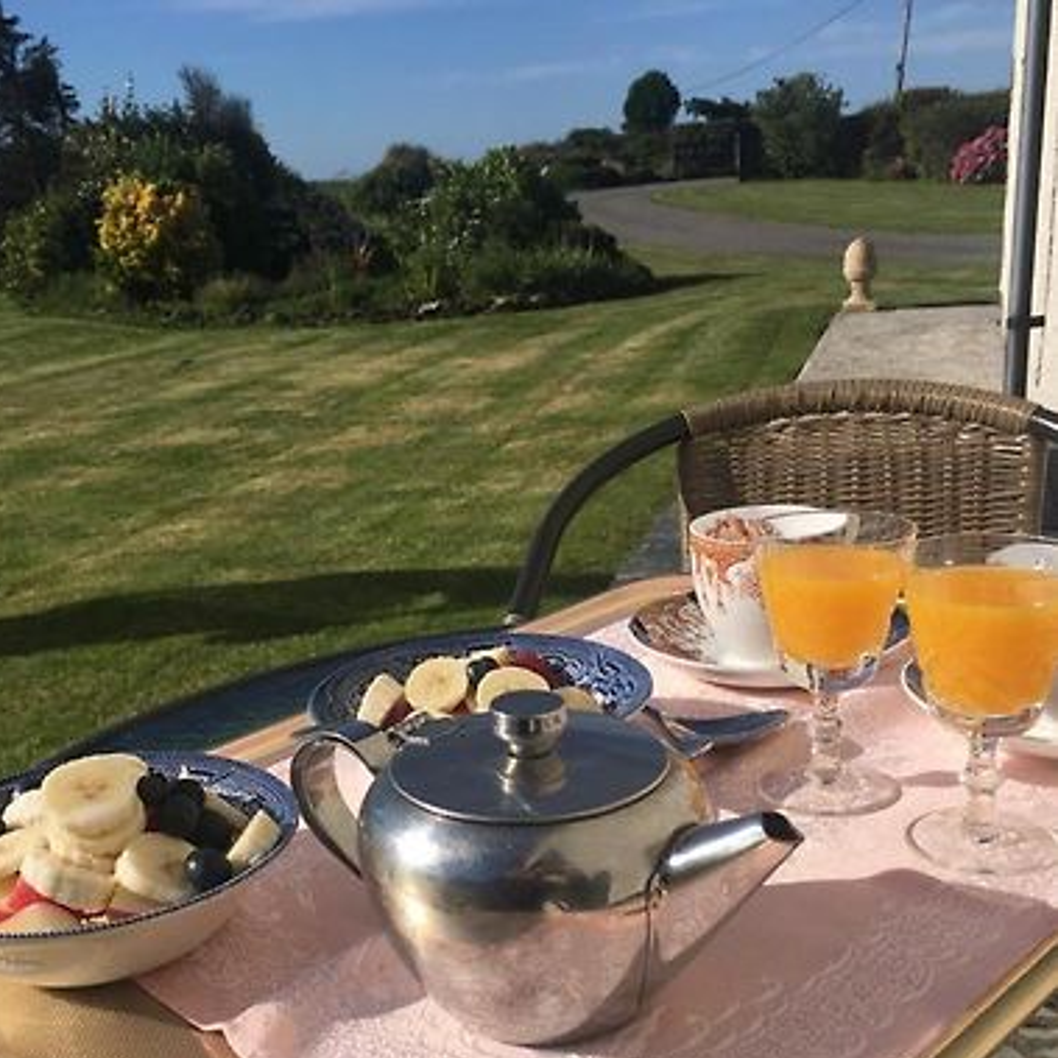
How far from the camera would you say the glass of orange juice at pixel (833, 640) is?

106.0 cm.

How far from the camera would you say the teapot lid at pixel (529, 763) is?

86.4 cm.

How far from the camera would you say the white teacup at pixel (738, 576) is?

116.4 cm.

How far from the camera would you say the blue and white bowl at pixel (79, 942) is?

90.8 cm.

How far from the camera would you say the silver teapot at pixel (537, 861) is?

83.4 cm.

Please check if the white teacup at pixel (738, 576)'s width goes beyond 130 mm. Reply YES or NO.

NO.

